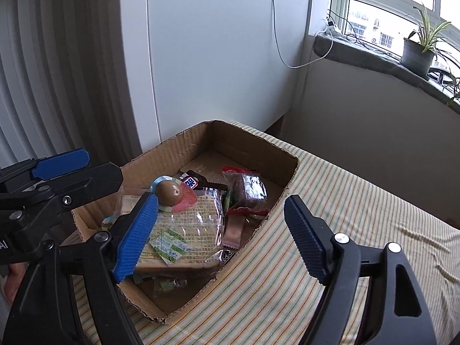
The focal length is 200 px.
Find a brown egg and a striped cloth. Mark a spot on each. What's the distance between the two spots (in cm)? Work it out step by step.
Brown egg: at (167, 191), depth ≈ 19.6 cm
Striped cloth: at (254, 315), depth ≈ 15.4 cm
Offset in the image plane ≈ 15.8 cm
Depth offset = 19.6 − 15.4 = 4.2 cm
Distance = √(offset in the image plane² + depth offset²) = √(15.8² + 4.2²) = 16.3 cm
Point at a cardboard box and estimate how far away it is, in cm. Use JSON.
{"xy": [208, 146], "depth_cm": 35.9}
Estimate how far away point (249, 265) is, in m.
0.203
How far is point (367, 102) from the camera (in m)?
0.567
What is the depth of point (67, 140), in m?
0.300
